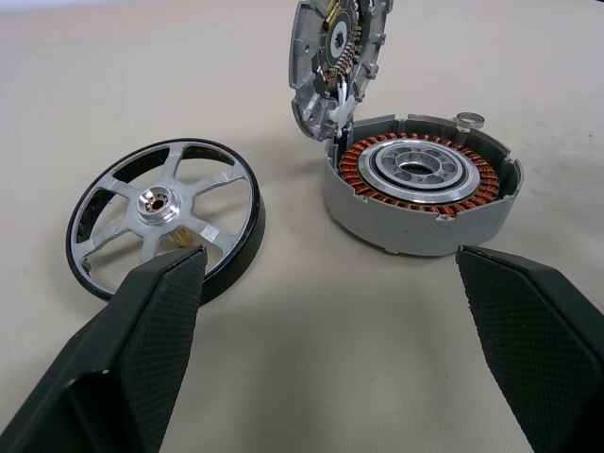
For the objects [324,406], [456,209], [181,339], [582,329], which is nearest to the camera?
[582,329]

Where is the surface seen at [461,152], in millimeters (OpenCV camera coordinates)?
(85, -40, 194)

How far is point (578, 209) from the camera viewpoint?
7.47 inches

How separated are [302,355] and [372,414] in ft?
0.10

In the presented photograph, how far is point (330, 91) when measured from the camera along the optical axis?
0.18 m

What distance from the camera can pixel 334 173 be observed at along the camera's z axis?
0.17 metres

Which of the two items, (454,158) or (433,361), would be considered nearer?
(433,361)

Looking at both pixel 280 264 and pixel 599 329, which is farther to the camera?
pixel 280 264

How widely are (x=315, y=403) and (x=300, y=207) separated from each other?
103 mm

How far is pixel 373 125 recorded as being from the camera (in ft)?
0.68

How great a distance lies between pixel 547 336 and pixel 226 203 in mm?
157

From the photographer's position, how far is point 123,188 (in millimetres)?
161

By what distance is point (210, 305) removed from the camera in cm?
15.2

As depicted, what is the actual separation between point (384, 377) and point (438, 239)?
64 mm

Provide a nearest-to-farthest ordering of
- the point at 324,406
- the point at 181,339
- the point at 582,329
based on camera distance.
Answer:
the point at 582,329, the point at 181,339, the point at 324,406

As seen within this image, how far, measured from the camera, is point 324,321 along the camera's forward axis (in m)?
0.14

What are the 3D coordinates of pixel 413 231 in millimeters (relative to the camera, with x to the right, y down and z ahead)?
(48, 2, 156)

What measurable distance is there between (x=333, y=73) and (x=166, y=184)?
94mm

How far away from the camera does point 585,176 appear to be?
0.688 feet

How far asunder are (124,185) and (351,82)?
12.2cm

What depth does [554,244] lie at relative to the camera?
0.17 m

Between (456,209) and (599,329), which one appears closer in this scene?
(599,329)

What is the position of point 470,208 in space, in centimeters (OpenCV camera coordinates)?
(7.4, -0.9, 16.1)
